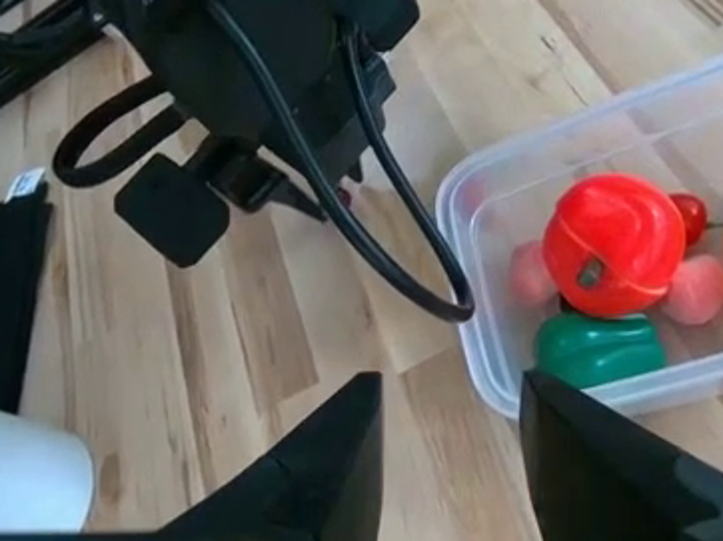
(1) So how far away from us is the white pot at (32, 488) in this picture, in meters? Return JSON.
Solution: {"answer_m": 0.367}
(2) So how far away from us is the red tomato at (614, 232) in this picture, in meters? Return JSON.
Solution: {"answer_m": 0.261}
(3) How far is the red tomato at (614, 232) displaced sideways from the gripper fingers, in meters? Return JSON. Count right as positive.
Solution: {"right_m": 0.076}
(4) My fingers vs the white pot: how far apart, left to right, in meters? Return JSON. Use signs: + is right.
Solution: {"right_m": -0.220}
(5) Up-down offset from the TCP line to the white pot, per the wrist camera, in meters? Return JSON. Count up as positive.
Solution: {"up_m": -0.181}
